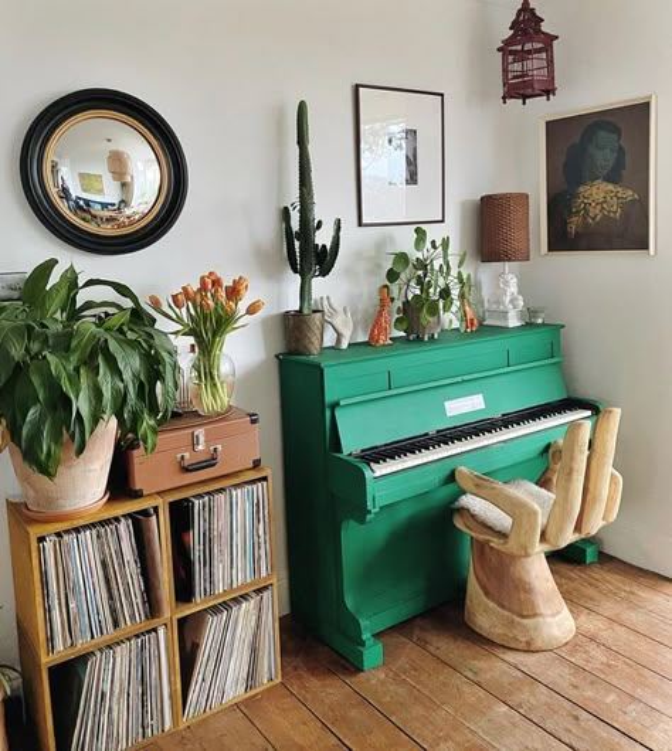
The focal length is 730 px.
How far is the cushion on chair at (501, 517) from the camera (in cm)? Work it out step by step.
Opposite edges: (455, 508), (553, 492)
Real span ~ 36.1 cm
Span in the image = sqrt((553 - 455)**2 + (508 - 492)**2) = 99 px
Distance = focal length * real span / span in the image = 730 * 36.1 / 99 = 266.2 cm
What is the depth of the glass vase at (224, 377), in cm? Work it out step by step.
Opposite edges: (221, 353), (221, 415)
Real span ~ 19.6 cm
Span in the image = 415 - 353 = 62 px
Distance = focal length * real span / span in the image = 730 * 19.6 / 62 = 230.8 cm
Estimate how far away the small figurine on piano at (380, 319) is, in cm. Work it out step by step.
Opposite edges: (381, 285), (381, 345)
Real span ~ 23.4 cm
Span in the image = 345 - 285 = 60 px
Distance = focal length * real span / span in the image = 730 * 23.4 / 60 = 284.7 cm
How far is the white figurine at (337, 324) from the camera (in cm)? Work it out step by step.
Opposite edges: (324, 295), (347, 348)
Real span ~ 21.8 cm
Span in the image = sqrt((347 - 324)**2 + (348 - 295)**2) = 58 px
Distance = focal length * real span / span in the image = 730 * 21.8 / 58 = 274.4 cm
